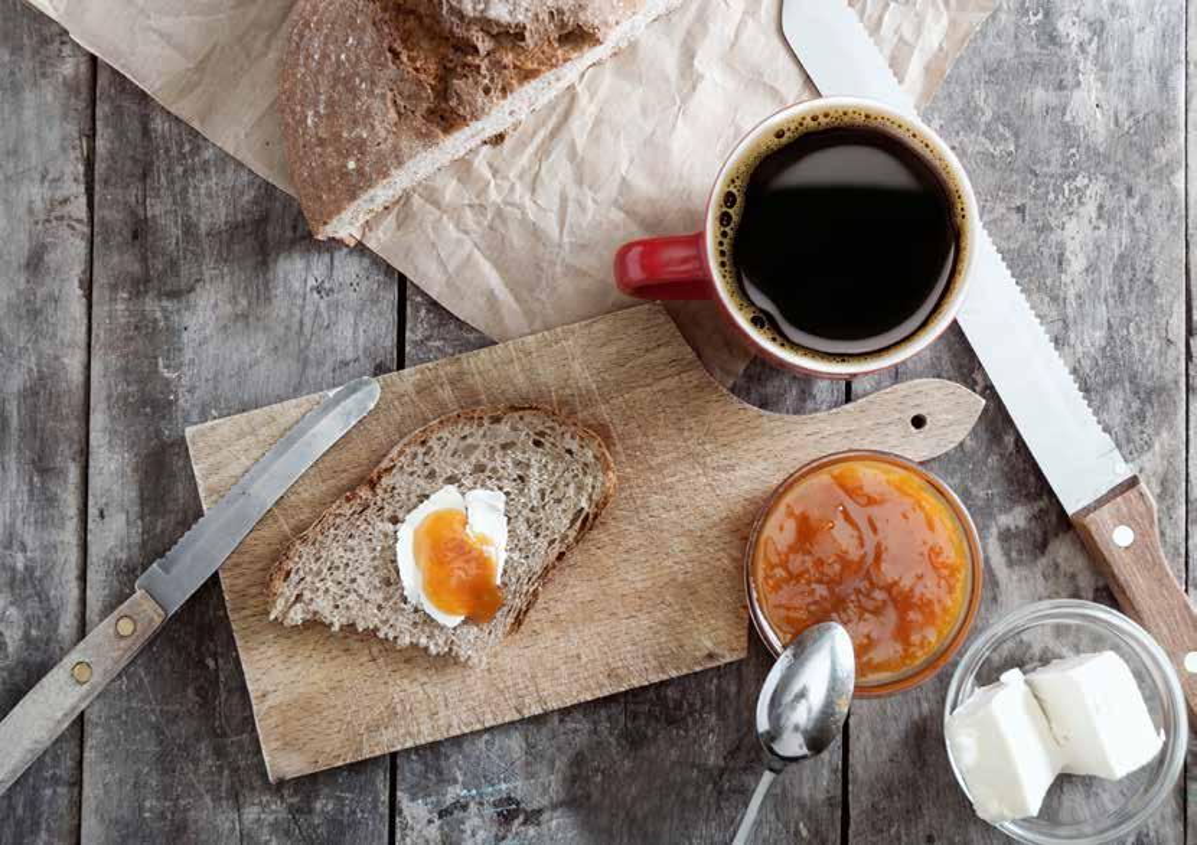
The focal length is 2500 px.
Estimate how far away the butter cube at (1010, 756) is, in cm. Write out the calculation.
Edges: (974, 692), (1036, 816)
Real size ≈ 4.7 cm
Size in pixels = √((1036 − 974)² + (816 − 692)²) = 139 px
Depth = focal length × real size / size in pixels = 2500 × 4.7 / 139 = 84.5 cm
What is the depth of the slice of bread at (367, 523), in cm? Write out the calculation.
Edges: (334, 632), (566, 415)
Real size ≈ 11.1 cm
Size in pixels = √((566 − 334)² + (632 − 415)²) = 318 px
Depth = focal length × real size / size in pixels = 2500 × 11.1 / 318 = 87.3 cm
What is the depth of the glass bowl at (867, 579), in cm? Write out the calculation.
Edges: (864, 451), (864, 697)
Real size ≈ 8.5 cm
Size in pixels = 697 − 451 = 246 px
Depth = focal length × real size / size in pixels = 2500 × 8.5 / 246 = 86.4 cm
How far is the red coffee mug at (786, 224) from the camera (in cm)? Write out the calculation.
Edges: (613, 256), (974, 256)
Real size ≈ 12.0 cm
Size in pixels = 974 − 613 = 361 px
Depth = focal length × real size / size in pixels = 2500 × 12.0 / 361 = 83.1 cm
